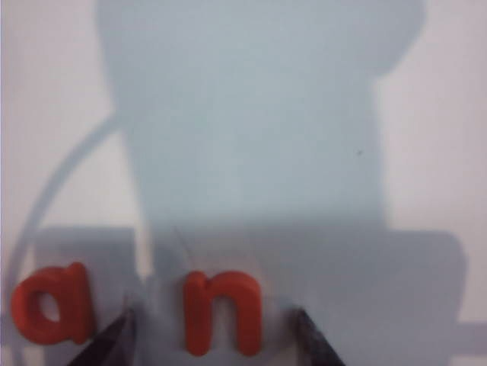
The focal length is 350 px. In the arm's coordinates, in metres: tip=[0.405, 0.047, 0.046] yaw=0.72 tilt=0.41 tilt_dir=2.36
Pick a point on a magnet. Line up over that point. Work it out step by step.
Magnet: at (53, 306)
Spot straight below the gripper: (215, 316)
Gap right in the image ≈ -0.048 m
Gap up in the image ≈ 0.000 m
Image right, in the arm's axes = (cos(yaw), sin(yaw)) = (cos(0.72), sin(0.72)) = (0.752, 0.659)
Image up, in the arm's axes = (-sin(yaw), cos(yaw)) = (-0.659, 0.752)
Move = gap right × image right + gap up × image up = -0.048 × (0.752, 0.659) + 0.000 × (-0.659, 0.752) = (-0.036, -0.032) m
New position = tip + move = (0.405, 0.047) + (-0.036, -0.032) = (0.369, 0.015) m
Distance to move = √((-0.036)² + (-0.032)²) = 0.048 m
Lined up before the move (within 0.02 m)? 0.048 ≥ 0.02, so no
